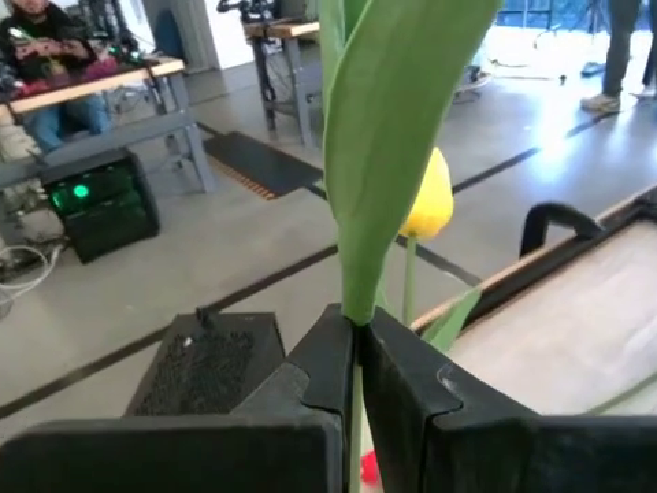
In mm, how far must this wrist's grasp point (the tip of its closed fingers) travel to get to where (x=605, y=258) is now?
599

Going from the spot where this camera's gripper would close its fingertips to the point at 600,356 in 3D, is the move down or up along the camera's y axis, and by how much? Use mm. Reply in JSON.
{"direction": "down", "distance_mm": 93}

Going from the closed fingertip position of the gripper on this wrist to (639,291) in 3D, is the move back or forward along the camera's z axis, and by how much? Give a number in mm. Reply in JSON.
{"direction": "forward", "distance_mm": 422}

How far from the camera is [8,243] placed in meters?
2.547

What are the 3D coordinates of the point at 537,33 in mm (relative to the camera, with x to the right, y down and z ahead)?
(2156, -2202, 4630)

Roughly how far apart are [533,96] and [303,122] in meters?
1.968

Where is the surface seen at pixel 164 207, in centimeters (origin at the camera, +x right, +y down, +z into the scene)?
(-111.3, -26.5, 298.0)

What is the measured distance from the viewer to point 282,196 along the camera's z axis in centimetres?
287.4

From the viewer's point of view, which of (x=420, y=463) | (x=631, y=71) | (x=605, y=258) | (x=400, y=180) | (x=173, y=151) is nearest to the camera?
(x=420, y=463)

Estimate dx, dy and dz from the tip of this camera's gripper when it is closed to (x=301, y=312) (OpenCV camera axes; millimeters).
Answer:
(-122, 264, 1785)

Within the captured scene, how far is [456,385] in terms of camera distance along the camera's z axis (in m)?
0.066

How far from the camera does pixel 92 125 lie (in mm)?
2587

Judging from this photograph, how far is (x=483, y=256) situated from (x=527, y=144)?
1366mm

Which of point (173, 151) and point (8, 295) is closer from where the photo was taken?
point (8, 295)

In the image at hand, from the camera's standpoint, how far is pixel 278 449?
0.036 metres

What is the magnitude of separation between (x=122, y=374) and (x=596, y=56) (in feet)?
15.423

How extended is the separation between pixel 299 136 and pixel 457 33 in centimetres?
385.1

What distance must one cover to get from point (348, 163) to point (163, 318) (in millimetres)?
2073

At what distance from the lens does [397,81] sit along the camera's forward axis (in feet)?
0.250

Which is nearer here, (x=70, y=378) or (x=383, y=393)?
(x=383, y=393)

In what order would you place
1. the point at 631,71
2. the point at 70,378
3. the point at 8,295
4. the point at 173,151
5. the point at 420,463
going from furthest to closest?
the point at 631,71 → the point at 173,151 → the point at 8,295 → the point at 70,378 → the point at 420,463

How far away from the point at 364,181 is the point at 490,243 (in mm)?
2191

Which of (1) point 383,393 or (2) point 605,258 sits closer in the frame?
(1) point 383,393

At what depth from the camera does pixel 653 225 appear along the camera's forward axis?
0.636 m

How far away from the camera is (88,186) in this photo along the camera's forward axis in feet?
7.830

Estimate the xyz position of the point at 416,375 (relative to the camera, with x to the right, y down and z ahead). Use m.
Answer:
(0.014, 0.020, 0.070)

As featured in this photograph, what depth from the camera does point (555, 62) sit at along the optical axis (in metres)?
4.294
